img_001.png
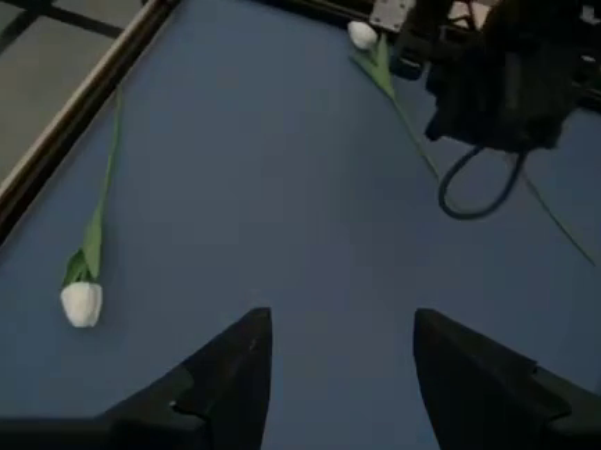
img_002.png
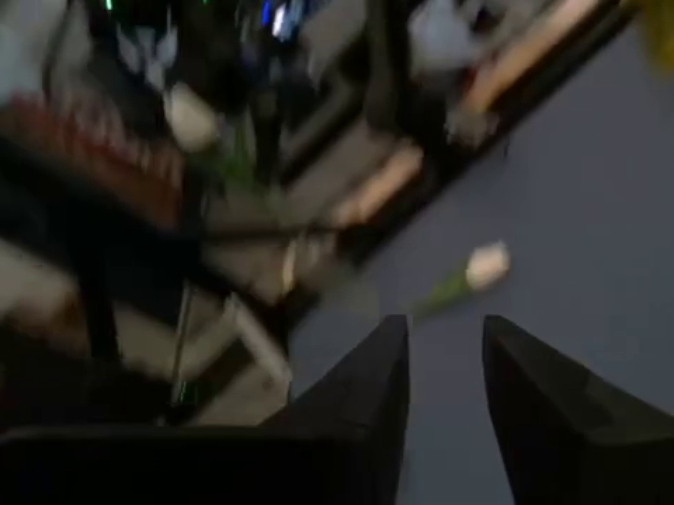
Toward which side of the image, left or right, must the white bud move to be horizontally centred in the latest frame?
Left
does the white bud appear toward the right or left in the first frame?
Left
